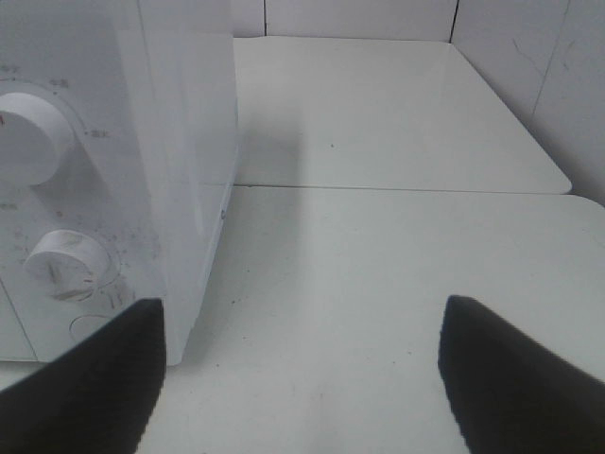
Question: To aim at the white dial near x=36, y=134, where should the TCP go, across and up or down? Tell me briefly.
Answer: The offset is 109 millimetres to the left and 30 millimetres up.

Question: Would the white dial near x=36, y=134 remain out ahead of the end effector after it moves 40 millimetres forward? (Y/N)
Answer: Y

